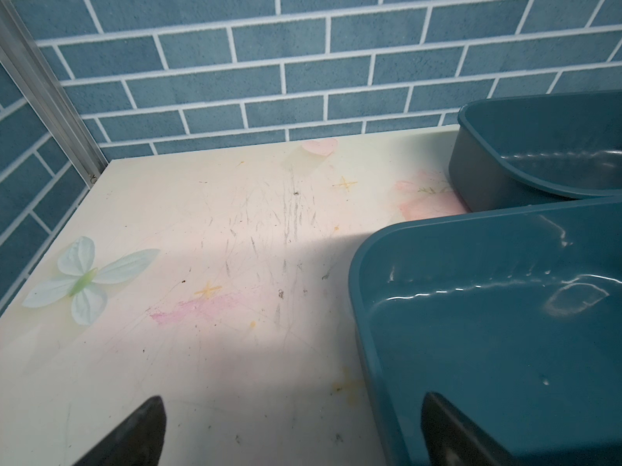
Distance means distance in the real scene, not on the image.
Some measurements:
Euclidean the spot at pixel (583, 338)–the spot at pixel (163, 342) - 12 in
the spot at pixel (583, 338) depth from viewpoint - 7 in
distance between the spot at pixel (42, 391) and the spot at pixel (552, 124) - 22 in
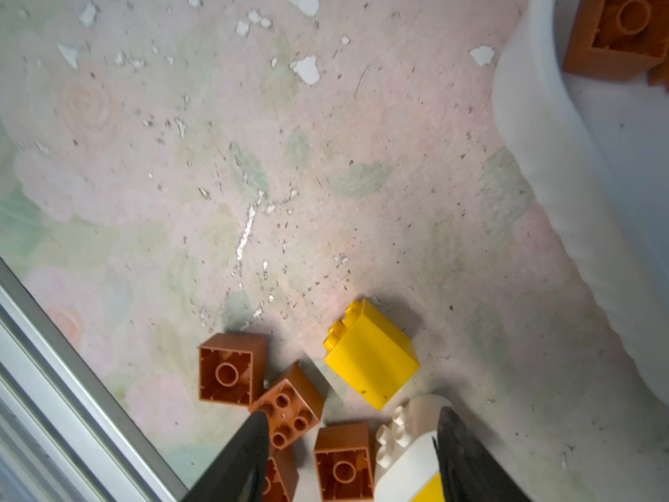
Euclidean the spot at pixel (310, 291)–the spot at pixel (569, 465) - 7 in
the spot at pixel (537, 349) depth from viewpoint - 6 in
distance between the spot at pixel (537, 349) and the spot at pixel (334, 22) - 8 in
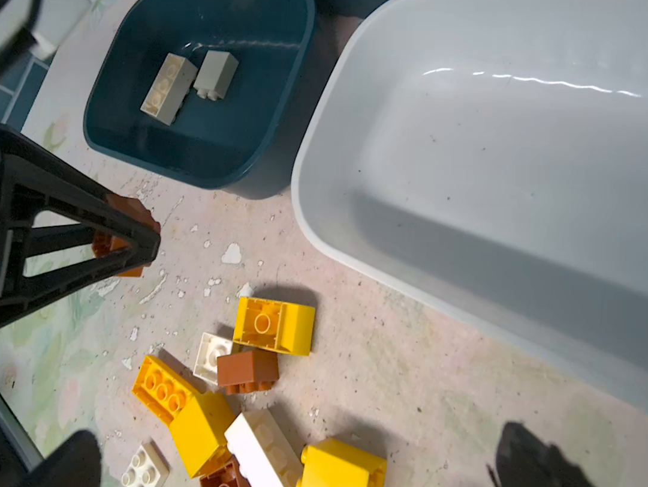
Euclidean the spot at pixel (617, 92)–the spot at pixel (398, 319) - 7 in
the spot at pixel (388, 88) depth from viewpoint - 11 in
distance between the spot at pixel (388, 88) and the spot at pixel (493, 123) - 3 in
